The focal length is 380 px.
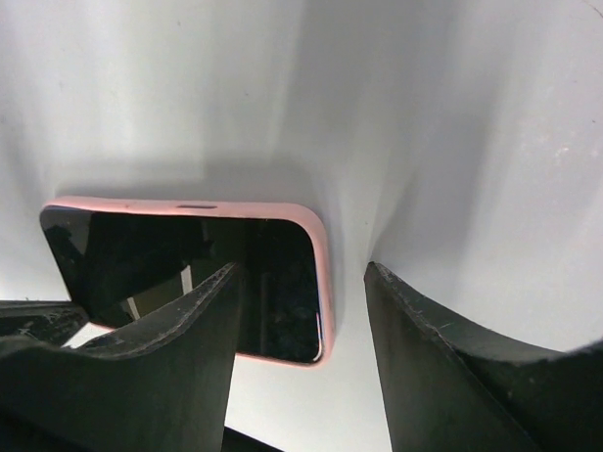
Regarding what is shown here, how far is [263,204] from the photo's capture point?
0.506 feet

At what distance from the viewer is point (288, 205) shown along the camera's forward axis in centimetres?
15.1

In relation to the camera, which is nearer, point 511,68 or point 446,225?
point 511,68

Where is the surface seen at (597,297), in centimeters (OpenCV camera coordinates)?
(9.8, 2.4, 12.3)

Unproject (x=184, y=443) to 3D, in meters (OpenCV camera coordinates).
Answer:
(-0.025, 0.047, 0.081)

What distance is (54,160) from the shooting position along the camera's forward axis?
0.651ft

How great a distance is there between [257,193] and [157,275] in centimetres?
6.5

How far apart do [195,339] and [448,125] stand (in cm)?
9.8

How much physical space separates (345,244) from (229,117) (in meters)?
0.067

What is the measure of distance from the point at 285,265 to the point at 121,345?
8.5 centimetres

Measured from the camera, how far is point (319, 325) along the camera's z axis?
158mm

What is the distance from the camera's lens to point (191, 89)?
15.3 cm

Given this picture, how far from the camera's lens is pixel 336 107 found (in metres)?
0.134

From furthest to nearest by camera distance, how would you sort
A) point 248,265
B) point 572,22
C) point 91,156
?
point 91,156 → point 248,265 → point 572,22

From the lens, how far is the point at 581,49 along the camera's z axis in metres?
0.103

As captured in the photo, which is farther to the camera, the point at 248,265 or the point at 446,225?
the point at 248,265

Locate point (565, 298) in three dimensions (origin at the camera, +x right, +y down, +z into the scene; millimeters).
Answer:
(90, 25, 127)

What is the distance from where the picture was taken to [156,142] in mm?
169

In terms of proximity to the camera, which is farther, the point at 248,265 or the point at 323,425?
the point at 323,425

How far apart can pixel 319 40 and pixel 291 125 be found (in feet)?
0.100

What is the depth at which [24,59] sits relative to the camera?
0.595 feet

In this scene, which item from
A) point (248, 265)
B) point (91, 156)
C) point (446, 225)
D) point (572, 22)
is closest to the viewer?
point (572, 22)

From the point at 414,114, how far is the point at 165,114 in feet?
0.334
